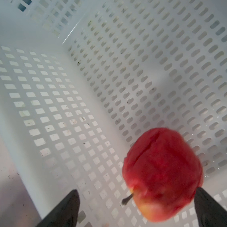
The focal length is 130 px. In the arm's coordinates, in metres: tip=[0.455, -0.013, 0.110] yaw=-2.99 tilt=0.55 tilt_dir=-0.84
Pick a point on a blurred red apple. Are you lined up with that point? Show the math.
Blurred red apple: at (161, 173)
Spot straight below the gripper: (143, 175)
Error right in the image ~ 0.016 m
Error up in the image ~ 0.003 m
Image right, in the arm's axes = (cos(yaw), sin(yaw)) = (cos(-2.99), sin(-2.99)) = (-0.989, -0.151)
Image up, in the arm's axes = (-sin(yaw), cos(yaw)) = (0.151, -0.989)
Move = error right * image right + error up * image up = 0.016 * (-0.989, -0.151) + 0.003 * (0.151, -0.989) = (-0.015, -0.005) m
Target = tip + move = (0.455, -0.013) + (-0.015, -0.005) = (0.440, -0.018) m
Distance to move = sqrt((-0.015)**2 + (-0.005)**2) = 0.016 m
Lined up (within 0.02 m)? 0.016 < 0.02, so yes
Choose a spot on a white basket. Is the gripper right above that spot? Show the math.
White basket: at (168, 65)
Spot straight below the gripper: (143, 175)
Error right in the image ~ 0.017 m
Error up in the image ~ 0.110 m
Image right, in the arm's axes = (cos(yaw), sin(yaw)) = (cos(-2.99), sin(-2.99)) = (-0.989, -0.151)
Image up, in the arm's axes = (-sin(yaw), cos(yaw)) = (0.151, -0.989)
Move = error right * image right + error up * image up = 0.017 * (-0.989, -0.151) + 0.110 * (0.151, -0.989) = (0.000, -0.111) m
Target = tip + move = (0.455, -0.013) + (0.000, -0.111) = (0.455, -0.124) m
Distance to move = sqrt(0.000**2 + (-0.111)**2) = 0.111 m
Lined up (within 0.02 m)? 0.111 >= 0.02, so no
